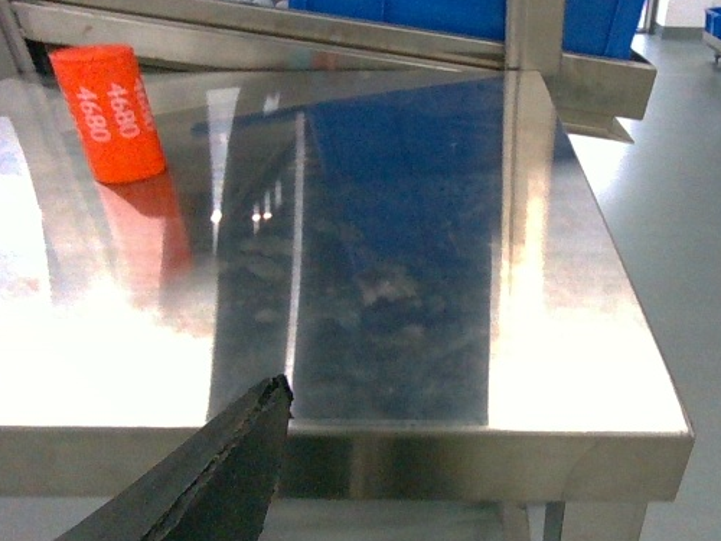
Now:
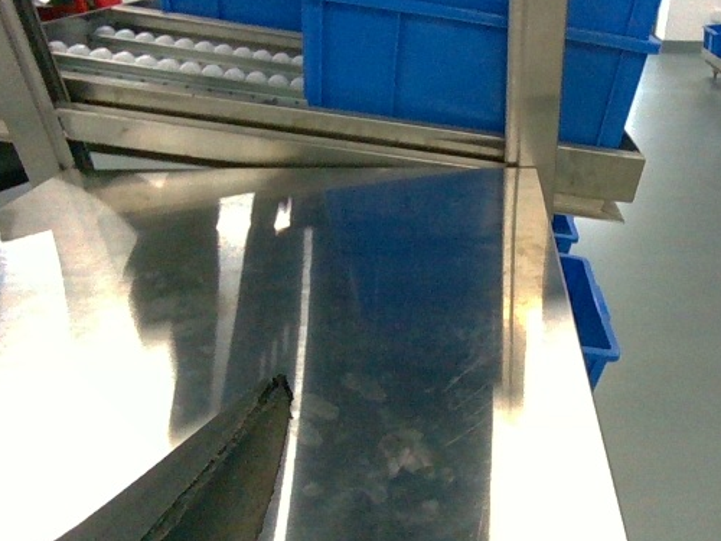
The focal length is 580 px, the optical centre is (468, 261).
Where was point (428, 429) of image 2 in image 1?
[414, 264]
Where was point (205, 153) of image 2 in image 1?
[179, 55]
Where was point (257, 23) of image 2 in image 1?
out of view
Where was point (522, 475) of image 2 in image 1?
[529, 303]
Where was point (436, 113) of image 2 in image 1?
[430, 20]
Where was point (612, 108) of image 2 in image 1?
[621, 15]
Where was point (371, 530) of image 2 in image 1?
[338, 351]
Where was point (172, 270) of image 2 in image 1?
hidden
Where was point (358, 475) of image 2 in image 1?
[325, 303]
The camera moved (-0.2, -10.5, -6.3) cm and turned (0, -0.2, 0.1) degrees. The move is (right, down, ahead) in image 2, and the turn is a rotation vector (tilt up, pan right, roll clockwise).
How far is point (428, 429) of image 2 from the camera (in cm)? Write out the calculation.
Same point in image 1: (414, 264)
Lens distortion: small
Without the rotation = (414, 264) rotated by (0, 0.2, -0.1) degrees = (416, 264)
Shift in y = 264 - 429 = -165 px
Pixels from centre = 264 - 261 = 3 px
Depth = (focal length · move down - pixels from centre · move ahead) / shift = (580 · (-10.5) - 3 · (-6.3)) / (-165) = (-6090 - (-18.9)) / (-165) = -6071.1 / (-165) = 36.8 cm
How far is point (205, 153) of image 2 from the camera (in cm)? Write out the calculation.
Same point in image 1: (179, 55)
Lens distortion: small
Without the rotation = (179, 55) rotated by (0, 0.2, -0.1) degrees = (181, 56)
Shift in y = 56 - 153 = -97 px
Pixels from centre = 56 - 261 = -205 px
Depth = (focal length · move down - pixels from centre · move ahead) / shift = (580 · (-10.5) - (-205) · (-6.3)) / (-97) = (-6090 - 1291.5) / (-97) = -7381.5 / (-97) = 76.1 cm
